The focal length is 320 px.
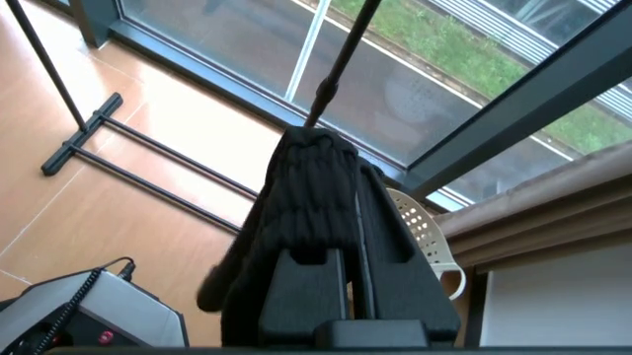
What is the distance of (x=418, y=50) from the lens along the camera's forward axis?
3.300 feet

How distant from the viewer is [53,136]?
111.2cm

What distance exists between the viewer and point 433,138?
1.29 meters

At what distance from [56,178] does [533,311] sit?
67.30 inches

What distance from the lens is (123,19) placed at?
4.351 feet

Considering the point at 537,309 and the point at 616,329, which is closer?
the point at 616,329

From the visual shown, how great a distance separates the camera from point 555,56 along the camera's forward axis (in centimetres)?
87.2

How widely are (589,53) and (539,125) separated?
195 millimetres

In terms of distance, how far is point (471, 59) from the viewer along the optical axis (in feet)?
3.20

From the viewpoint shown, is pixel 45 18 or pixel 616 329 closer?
pixel 616 329

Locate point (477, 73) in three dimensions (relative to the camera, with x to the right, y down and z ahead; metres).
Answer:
(0.509, -0.327, 1.002)

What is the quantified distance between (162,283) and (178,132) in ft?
1.89

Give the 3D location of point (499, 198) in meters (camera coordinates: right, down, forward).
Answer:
(0.623, 0.074, 1.080)

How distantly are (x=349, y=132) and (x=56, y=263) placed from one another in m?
1.17

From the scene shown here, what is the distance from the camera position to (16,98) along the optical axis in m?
1.12

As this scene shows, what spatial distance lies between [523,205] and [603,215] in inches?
7.22

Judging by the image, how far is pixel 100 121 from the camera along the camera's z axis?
117.5 cm

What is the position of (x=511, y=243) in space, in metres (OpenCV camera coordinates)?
(0.669, 0.227, 1.089)

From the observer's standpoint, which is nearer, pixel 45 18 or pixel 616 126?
pixel 616 126

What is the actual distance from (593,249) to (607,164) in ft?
1.19

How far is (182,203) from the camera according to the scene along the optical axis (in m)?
1.16
